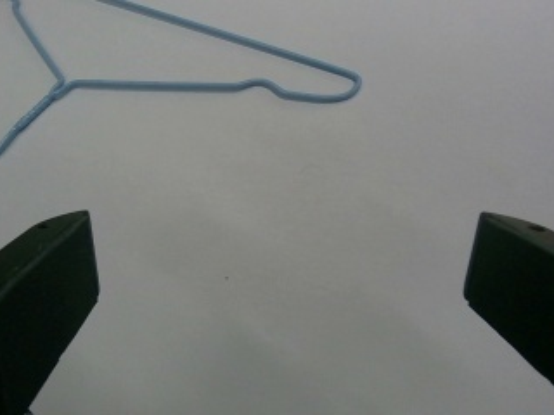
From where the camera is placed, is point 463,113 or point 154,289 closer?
point 154,289

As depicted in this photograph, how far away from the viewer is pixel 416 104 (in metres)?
0.265

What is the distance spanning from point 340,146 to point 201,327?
0.460 feet

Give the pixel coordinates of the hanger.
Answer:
(61, 83)

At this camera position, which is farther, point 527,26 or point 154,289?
point 527,26

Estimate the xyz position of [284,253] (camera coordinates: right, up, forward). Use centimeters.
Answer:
(0.4, -2.5, 20.8)

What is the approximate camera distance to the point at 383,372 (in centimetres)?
17.8

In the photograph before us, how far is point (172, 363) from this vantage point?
179 mm

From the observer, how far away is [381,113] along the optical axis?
26.1cm

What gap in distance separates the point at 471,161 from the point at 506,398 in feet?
0.432

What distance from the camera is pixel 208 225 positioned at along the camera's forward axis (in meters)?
0.216

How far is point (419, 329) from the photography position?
188 mm

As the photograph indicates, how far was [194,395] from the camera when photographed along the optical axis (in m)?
0.172

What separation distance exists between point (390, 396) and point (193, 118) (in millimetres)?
203

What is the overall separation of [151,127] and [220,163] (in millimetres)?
60

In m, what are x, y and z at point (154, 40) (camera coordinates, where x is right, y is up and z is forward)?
(-0.101, 0.138, 0.302)

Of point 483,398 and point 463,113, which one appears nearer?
point 483,398

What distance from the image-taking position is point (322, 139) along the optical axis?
249mm
